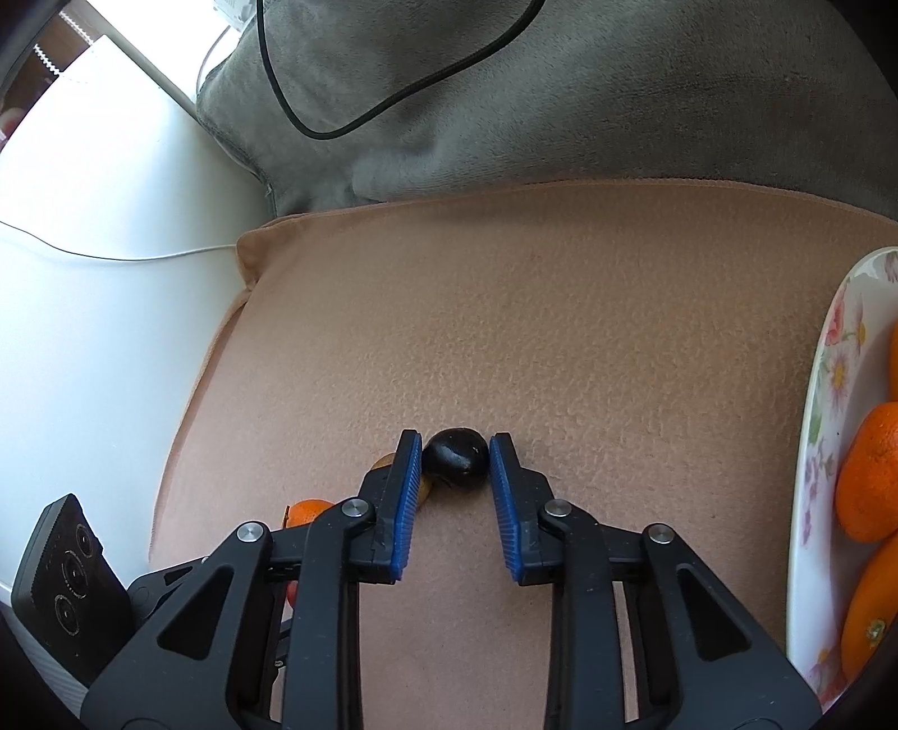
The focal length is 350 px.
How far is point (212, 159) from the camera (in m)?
0.254
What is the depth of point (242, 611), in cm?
4.2
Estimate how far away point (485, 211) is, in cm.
18.9
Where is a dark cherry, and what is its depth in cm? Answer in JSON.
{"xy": [456, 455], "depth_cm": 11.9}
